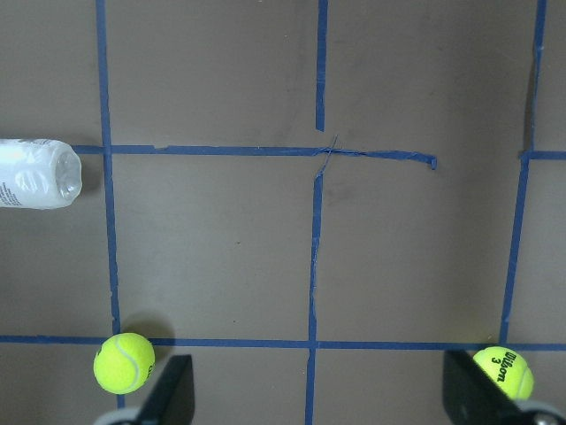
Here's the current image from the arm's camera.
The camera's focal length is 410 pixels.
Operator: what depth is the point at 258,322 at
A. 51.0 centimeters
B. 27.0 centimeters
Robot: A
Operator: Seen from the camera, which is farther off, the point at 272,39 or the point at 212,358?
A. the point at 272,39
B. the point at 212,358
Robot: B
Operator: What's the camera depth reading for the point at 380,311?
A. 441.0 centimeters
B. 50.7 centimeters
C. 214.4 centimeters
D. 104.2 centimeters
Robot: B
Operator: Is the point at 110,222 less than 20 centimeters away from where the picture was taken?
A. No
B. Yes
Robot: A
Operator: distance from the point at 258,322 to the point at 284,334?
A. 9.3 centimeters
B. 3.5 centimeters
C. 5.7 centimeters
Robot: B
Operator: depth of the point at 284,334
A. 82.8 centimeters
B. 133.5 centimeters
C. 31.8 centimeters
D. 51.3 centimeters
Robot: D
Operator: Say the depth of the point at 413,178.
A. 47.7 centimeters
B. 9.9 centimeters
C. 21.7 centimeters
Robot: A
